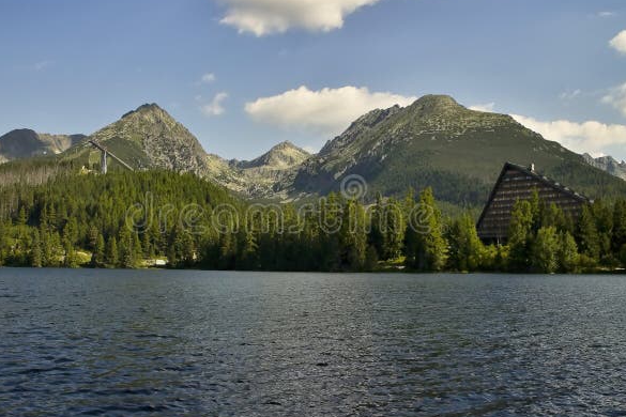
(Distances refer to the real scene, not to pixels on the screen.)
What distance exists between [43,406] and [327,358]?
19.5 m

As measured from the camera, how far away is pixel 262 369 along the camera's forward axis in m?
36.4

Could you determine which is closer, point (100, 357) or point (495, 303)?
point (100, 357)

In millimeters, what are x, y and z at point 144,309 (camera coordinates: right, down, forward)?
(-21086, 12730, 71276)

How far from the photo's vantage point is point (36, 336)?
4809cm

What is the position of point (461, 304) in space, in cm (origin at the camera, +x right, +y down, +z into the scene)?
(2002, 1299, 7881)

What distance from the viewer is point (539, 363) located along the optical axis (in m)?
40.2

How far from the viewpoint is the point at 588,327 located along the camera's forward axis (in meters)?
57.4

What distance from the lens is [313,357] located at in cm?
4101

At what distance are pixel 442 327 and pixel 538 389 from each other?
2345 cm

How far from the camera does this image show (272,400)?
2933cm

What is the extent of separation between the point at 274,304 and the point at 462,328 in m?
30.8

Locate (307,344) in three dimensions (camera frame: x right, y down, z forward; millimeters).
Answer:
(-461, 10971, 46218)

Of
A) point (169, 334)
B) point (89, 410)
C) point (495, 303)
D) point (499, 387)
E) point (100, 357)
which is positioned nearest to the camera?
point (89, 410)

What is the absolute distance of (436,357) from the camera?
4135cm

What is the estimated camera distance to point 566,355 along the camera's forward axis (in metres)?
43.0

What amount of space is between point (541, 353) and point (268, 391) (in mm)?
23242

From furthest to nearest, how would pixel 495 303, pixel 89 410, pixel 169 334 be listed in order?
pixel 495 303 > pixel 169 334 > pixel 89 410

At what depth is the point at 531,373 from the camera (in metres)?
36.7

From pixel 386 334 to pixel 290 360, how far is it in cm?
1508

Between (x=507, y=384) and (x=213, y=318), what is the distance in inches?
1431

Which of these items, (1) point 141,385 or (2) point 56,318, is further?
(2) point 56,318

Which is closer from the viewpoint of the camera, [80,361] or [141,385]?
[141,385]
